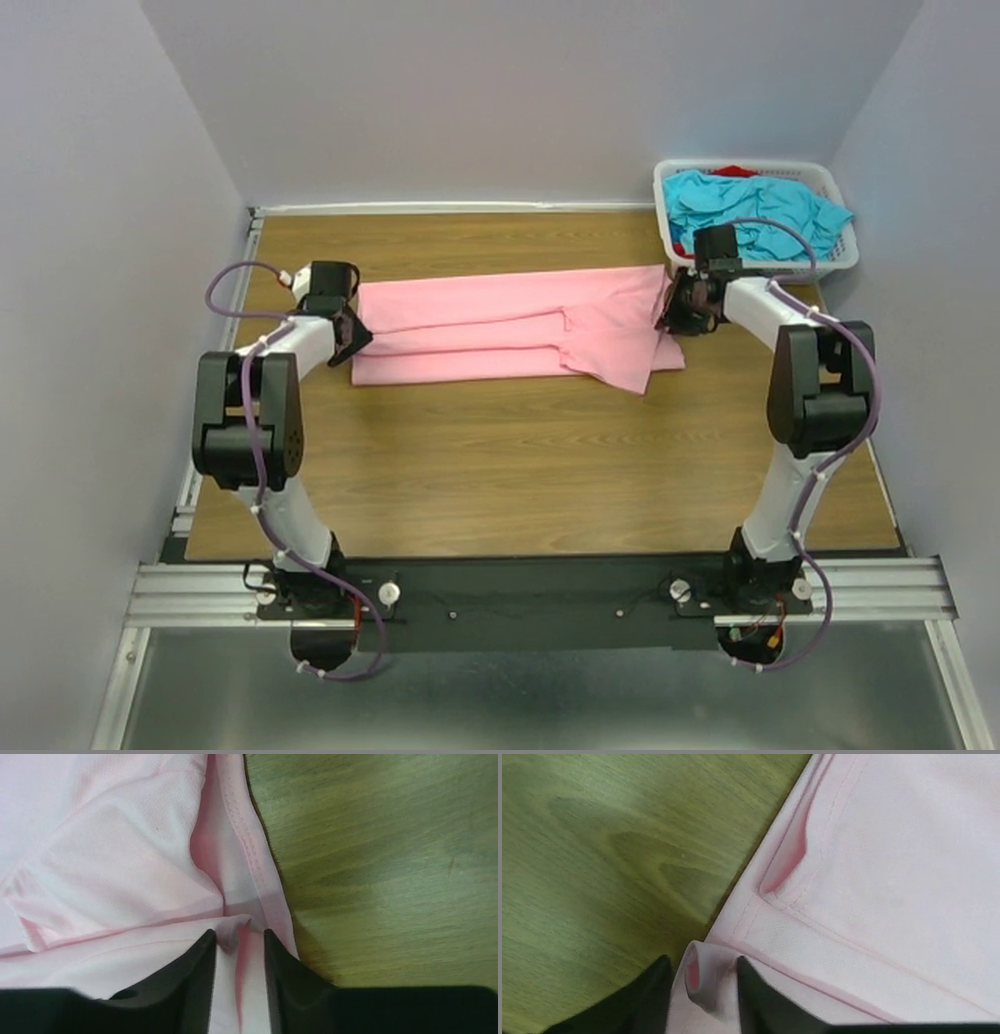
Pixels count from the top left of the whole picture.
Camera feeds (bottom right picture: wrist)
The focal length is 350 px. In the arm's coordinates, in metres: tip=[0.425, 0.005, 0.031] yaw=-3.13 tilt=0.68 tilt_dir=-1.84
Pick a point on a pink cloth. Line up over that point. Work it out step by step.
Pink cloth: pixel (893, 880)
Going straight down, the gripper lands at: (701, 964)
Gap right in the image ≈ 0.098 m
Gap up in the image ≈ 0.032 m
Image right, in the arm's axes = (cos(yaw), sin(yaw)) = (cos(-3.13), sin(-3.13)) = (-1.000, -0.012)
Image up, in the arm's axes = (-sin(yaw), cos(yaw)) = (0.012, -1.000)
Move = gap right · image right + gap up · image up = 0.098 · (-1.000, -0.012) + 0.032 · (0.012, -1.000) = (-0.098, -0.033) m
Goal = tip + move = (0.425, 0.005) + (-0.098, -0.033) = (0.327, -0.028) m
Length of the move = √((-0.098)² + (-0.033)²) = 0.103 m
Lined up before the move (within 0.02 m)? 0.103 ≥ 0.02, so no
